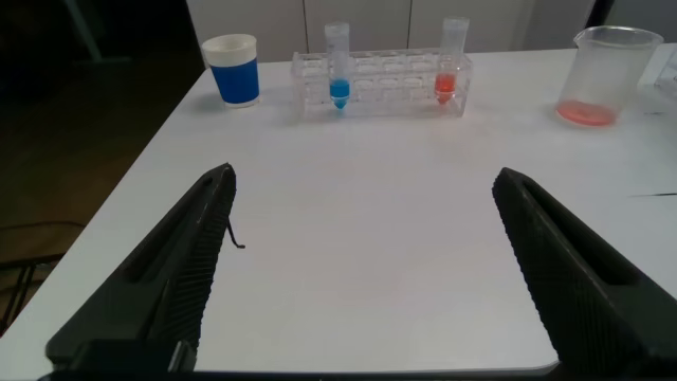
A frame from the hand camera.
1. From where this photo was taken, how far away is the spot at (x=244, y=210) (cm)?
Somewhere near 36.0 cm.
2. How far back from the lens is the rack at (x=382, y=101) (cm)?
Maybe 48.2 cm.
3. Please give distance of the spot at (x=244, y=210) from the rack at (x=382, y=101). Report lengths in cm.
Roughly 25.0 cm in a straight line.
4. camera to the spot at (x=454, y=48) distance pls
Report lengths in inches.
About 17.5 in.
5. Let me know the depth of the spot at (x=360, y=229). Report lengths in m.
Roughly 0.332 m from the viewpoint.
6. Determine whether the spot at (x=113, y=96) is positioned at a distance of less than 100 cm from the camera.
no
